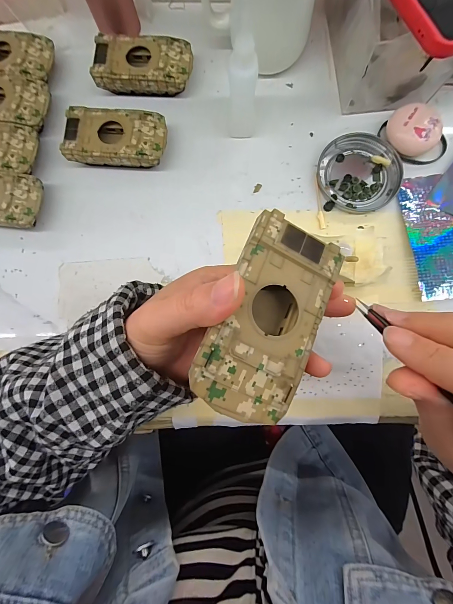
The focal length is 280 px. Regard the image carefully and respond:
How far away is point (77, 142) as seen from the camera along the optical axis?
0.262m

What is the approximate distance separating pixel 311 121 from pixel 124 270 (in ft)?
0.794

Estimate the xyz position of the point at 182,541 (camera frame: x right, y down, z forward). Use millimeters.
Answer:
(-34, 184, 213)

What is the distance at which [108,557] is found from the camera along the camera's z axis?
196mm

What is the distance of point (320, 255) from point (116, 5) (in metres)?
0.337

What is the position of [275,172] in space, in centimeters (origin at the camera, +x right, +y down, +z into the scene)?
(4.9, -13.1, 28.0)

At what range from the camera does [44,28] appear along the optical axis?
30.1cm

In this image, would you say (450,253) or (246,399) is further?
(450,253)

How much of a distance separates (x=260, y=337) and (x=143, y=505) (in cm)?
26.6

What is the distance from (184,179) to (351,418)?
0.280m

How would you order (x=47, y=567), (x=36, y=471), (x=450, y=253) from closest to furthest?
(x=47, y=567), (x=36, y=471), (x=450, y=253)

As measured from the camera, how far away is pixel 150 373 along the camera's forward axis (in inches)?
5.81

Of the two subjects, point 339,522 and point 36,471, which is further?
point 339,522

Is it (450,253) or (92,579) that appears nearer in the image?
(92,579)

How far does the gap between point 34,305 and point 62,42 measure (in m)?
0.291

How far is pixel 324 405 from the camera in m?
0.250

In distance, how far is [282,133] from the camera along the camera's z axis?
0.936 ft

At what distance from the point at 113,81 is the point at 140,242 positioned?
0.533 ft

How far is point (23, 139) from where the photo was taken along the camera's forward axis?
26.9 cm

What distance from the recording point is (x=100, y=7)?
0.890 ft

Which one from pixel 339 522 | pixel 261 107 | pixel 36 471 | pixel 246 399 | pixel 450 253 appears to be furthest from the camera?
pixel 261 107

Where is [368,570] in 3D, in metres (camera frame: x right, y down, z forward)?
(0.095, 0.180, 0.186)

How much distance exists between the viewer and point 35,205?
10.33 inches
